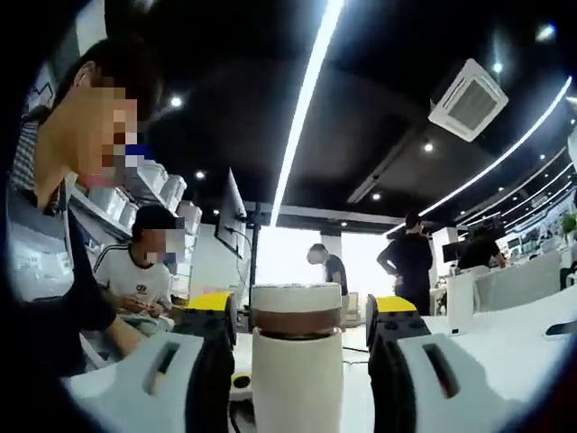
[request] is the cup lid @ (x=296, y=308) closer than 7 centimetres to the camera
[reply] no
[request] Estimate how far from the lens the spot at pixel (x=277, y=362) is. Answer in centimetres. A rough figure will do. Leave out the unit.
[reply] 8
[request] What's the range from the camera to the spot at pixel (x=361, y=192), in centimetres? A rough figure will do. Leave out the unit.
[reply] 382
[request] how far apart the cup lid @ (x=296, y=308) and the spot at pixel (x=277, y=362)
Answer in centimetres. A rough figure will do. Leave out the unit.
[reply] 4
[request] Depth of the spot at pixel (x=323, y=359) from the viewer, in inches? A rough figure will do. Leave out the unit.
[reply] 3
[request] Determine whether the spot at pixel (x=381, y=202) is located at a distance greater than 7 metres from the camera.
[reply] no
